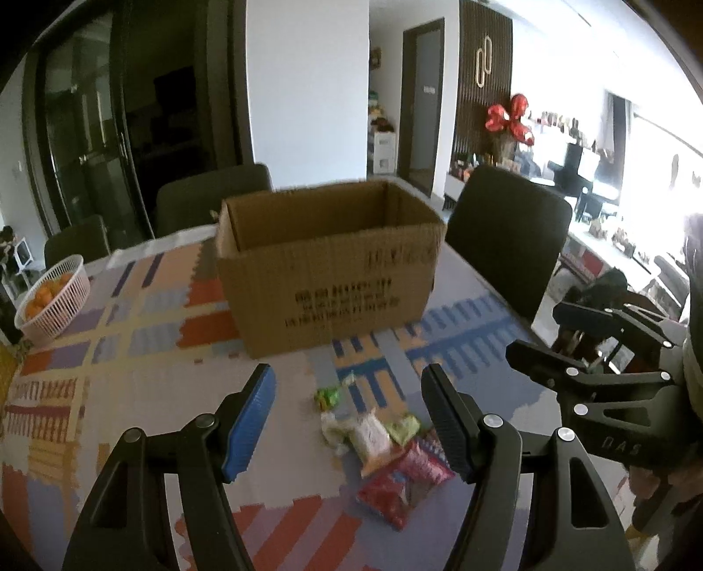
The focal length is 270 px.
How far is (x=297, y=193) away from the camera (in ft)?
1.097

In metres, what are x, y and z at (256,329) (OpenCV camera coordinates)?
(-0.099, 0.033, 0.279)

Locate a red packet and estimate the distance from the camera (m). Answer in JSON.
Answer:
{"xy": [402, 486], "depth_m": 0.192}

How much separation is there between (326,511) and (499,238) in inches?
30.72

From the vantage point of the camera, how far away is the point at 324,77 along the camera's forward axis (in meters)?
0.987

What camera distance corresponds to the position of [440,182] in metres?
2.482

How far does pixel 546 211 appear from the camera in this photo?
561 mm

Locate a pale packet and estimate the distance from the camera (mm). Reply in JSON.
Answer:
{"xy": [373, 439], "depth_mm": 218}

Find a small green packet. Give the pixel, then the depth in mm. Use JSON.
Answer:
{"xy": [328, 397], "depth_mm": 256}

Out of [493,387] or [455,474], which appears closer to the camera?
[455,474]

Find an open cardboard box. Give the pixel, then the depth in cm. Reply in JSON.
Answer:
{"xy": [327, 268], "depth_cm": 25.2}

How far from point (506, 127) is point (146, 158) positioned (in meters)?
2.935

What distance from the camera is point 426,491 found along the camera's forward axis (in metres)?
0.188

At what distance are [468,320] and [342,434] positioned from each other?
24.2 cm

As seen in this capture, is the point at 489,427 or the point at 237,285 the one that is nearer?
the point at 489,427

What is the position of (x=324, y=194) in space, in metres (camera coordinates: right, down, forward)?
(-0.032, -0.141, 0.347)

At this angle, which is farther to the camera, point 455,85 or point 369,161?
point 369,161

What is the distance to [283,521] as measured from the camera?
0.576 ft

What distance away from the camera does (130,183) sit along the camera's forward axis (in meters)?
1.070

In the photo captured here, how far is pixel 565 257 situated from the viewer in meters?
1.525

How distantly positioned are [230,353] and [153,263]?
366 mm
